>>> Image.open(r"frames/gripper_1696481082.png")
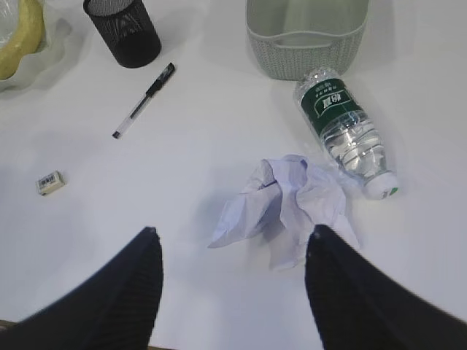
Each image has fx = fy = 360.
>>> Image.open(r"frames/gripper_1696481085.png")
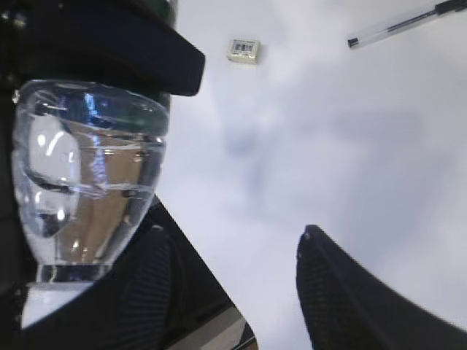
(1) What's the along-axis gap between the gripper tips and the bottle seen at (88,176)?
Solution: 1.8 centimeters
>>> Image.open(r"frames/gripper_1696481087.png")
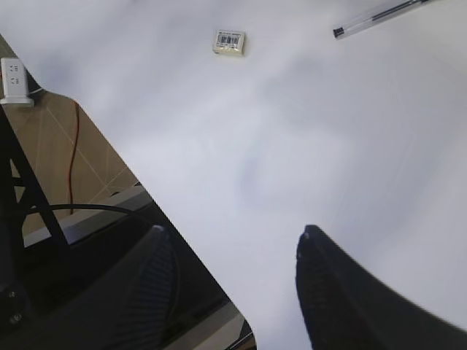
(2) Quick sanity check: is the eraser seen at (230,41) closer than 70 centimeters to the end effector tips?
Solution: yes
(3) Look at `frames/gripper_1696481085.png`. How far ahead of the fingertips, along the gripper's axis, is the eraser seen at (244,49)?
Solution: 29.5 centimeters
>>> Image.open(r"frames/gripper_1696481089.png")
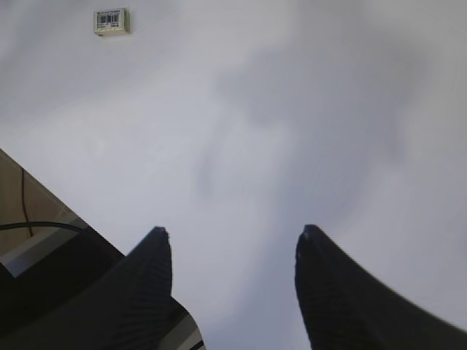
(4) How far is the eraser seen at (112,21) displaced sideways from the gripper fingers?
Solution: left by 11.0 centimeters
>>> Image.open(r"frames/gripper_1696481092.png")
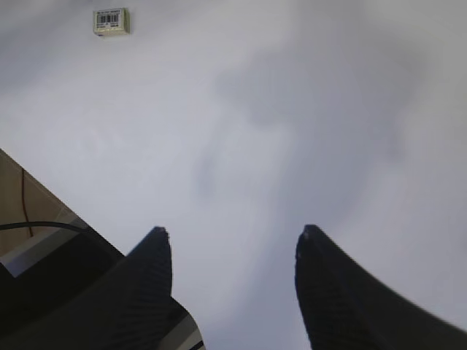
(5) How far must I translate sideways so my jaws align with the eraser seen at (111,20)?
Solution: left by 11.1 centimeters
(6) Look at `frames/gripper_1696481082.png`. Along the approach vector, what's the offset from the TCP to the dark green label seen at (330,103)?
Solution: 30.1 centimeters
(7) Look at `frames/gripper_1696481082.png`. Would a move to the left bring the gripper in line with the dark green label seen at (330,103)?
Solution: no
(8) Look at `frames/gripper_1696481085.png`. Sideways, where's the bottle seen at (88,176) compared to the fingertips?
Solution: left by 5.1 centimeters
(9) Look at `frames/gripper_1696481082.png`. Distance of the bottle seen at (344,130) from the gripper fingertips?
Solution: 31.0 centimeters
